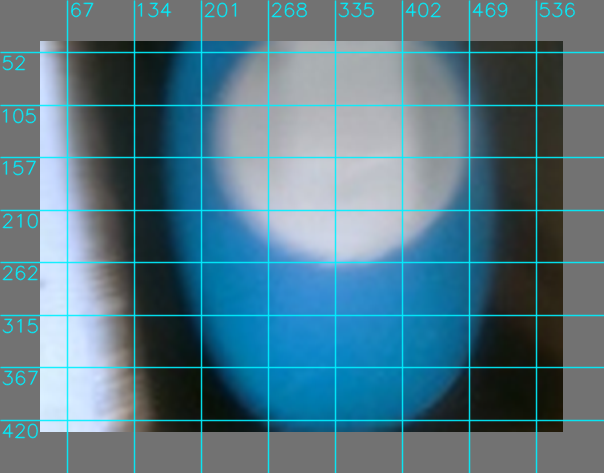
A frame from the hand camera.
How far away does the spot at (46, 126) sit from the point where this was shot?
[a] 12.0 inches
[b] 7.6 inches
[a] 12.0 inches
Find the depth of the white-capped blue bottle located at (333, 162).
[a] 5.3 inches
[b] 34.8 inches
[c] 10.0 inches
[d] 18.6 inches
[a] 5.3 inches
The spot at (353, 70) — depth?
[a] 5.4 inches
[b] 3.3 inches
[a] 5.4 inches
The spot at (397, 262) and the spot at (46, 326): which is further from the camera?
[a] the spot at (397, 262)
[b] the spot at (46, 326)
[b] the spot at (46, 326)
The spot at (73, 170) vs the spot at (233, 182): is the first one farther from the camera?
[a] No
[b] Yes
[b] Yes
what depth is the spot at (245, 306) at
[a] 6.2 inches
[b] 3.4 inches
[a] 6.2 inches
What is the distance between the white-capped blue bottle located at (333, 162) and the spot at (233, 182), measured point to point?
0.6 inches.
